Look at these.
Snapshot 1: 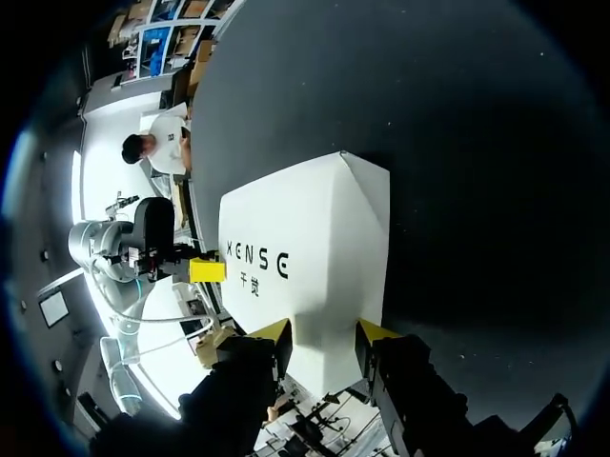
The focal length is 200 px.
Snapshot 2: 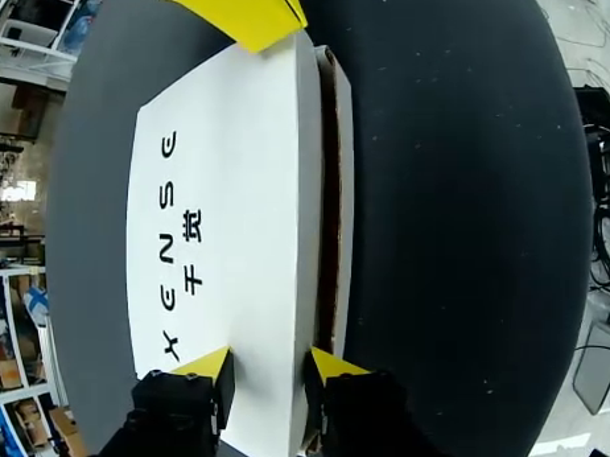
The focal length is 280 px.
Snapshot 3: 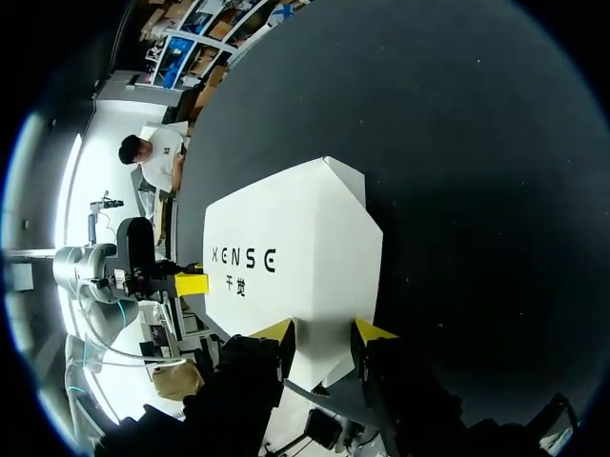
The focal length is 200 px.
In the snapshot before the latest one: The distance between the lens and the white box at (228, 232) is 10.4 centimetres.
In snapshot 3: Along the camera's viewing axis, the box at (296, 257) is 10.8 centimetres out.
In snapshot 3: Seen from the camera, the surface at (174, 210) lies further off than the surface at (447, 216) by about 98.2 centimetres.
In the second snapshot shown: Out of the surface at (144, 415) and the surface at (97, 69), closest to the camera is the surface at (144, 415).
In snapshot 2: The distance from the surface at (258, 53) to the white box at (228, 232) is 7.5 centimetres.
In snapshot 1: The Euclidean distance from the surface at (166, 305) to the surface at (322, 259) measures 352.0 centimetres.
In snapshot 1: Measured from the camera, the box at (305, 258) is 10.1 centimetres away.
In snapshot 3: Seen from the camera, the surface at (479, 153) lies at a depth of 8.2 centimetres.
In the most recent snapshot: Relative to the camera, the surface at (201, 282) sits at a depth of 21.2 centimetres.
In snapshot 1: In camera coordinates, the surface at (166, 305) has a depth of 242.2 centimetres.
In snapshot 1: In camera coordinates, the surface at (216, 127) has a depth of 30.9 centimetres.
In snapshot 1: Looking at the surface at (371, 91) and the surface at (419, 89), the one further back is the surface at (371, 91).
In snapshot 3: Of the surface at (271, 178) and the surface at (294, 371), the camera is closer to the surface at (294, 371).
